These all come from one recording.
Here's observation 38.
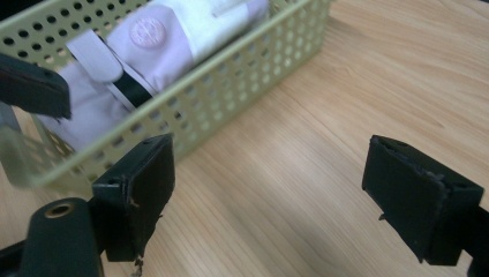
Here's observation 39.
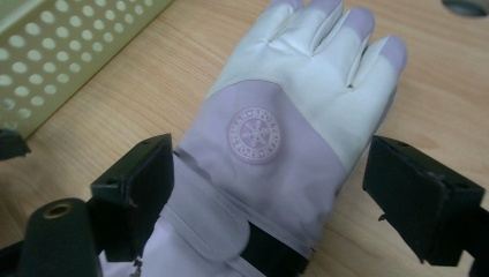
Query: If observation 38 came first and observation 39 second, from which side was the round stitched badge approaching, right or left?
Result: left
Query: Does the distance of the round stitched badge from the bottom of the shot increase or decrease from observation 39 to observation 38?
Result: increase
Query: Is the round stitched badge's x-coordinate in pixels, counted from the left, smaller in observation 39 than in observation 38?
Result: no
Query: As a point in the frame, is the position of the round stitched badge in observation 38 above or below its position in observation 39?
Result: above
